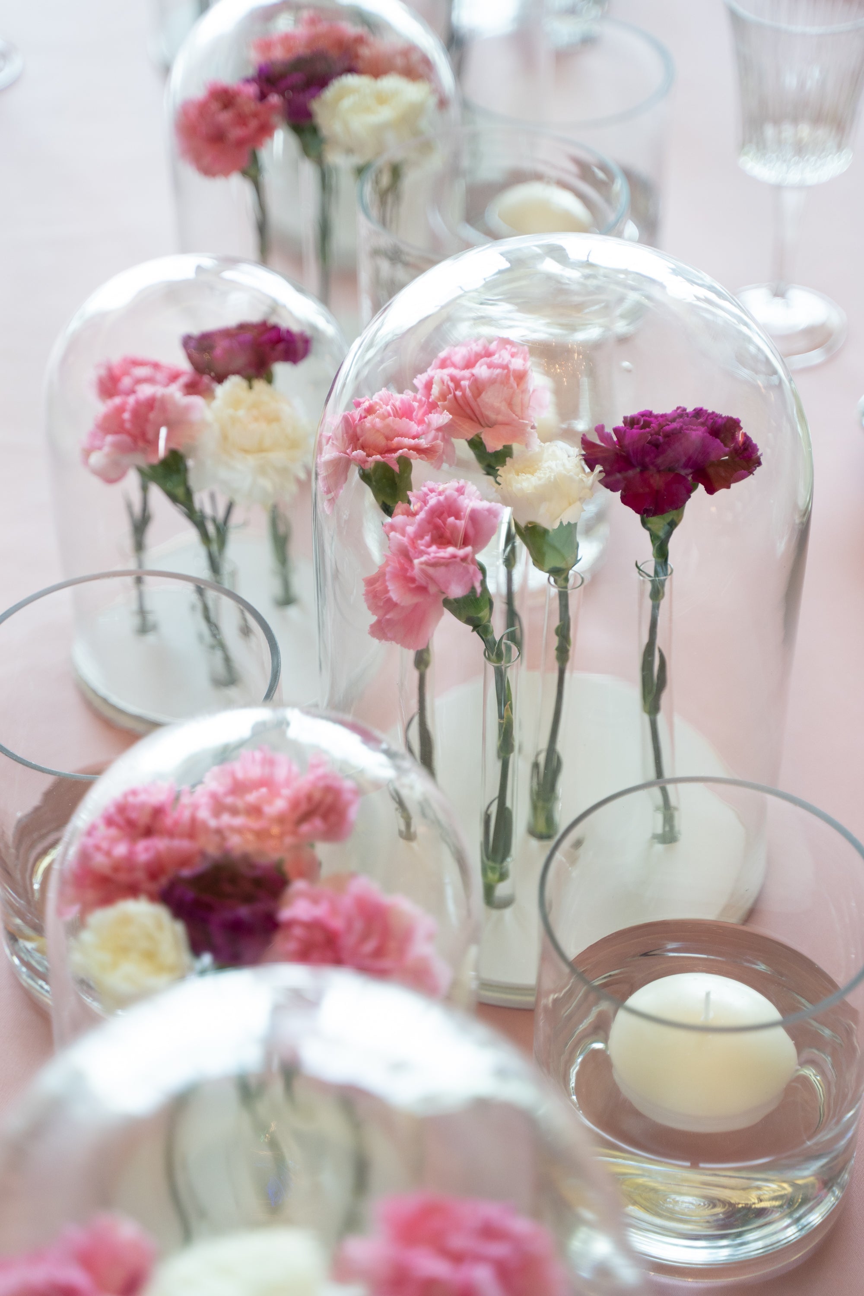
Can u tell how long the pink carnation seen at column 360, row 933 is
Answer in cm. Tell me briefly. That's around 5cm.
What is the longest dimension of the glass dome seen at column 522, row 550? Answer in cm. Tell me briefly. That's around 28cm.
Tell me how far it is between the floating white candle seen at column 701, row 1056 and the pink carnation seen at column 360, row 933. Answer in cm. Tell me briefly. Estimated: 15cm.
